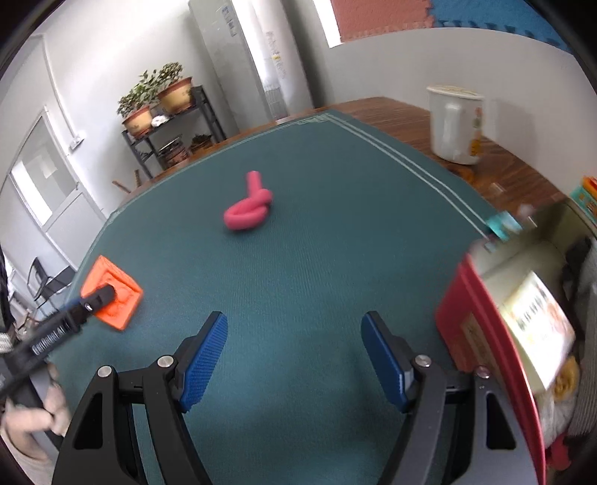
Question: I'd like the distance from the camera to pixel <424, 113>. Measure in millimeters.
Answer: 403 mm.

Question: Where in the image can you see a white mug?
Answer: <455, 125>

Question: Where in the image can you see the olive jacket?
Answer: I can't spot any olive jacket.

